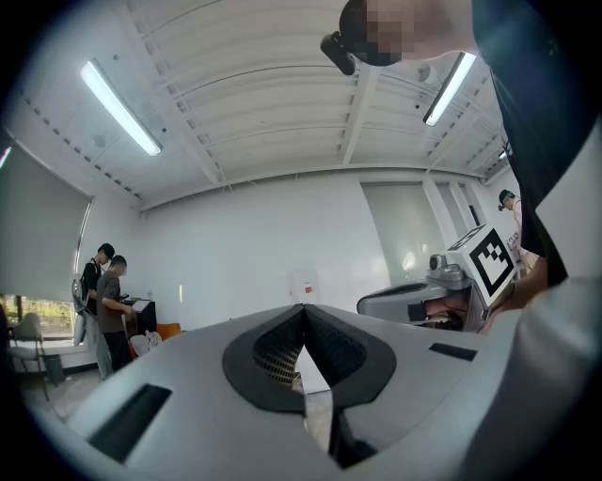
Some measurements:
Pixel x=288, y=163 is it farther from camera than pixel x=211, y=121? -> Yes
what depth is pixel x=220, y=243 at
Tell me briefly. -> Maybe 6.4 ft.
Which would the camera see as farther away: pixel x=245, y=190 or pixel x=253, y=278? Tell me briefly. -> My answer is pixel x=245, y=190.
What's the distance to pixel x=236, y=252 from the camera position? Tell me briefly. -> Approximately 6.2 ft.
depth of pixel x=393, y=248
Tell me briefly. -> 6.7 ft.
